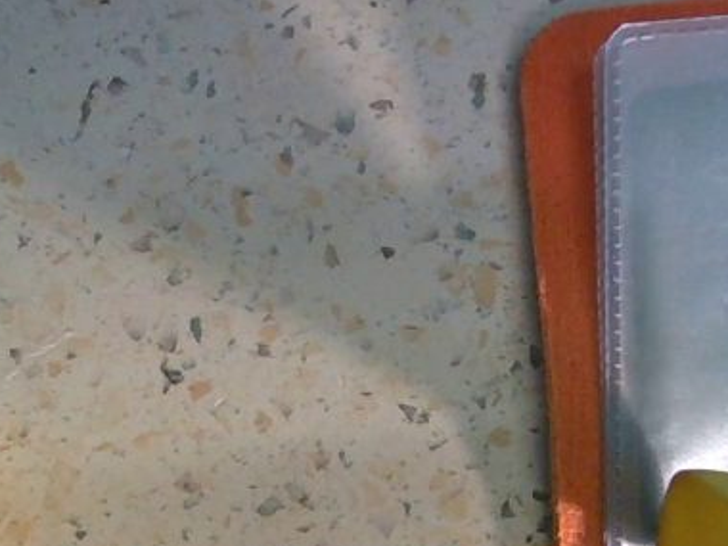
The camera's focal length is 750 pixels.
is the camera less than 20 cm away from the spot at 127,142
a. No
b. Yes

b

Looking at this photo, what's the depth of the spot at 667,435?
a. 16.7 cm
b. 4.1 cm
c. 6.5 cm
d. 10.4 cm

d

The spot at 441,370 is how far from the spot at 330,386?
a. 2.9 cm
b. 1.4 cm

b

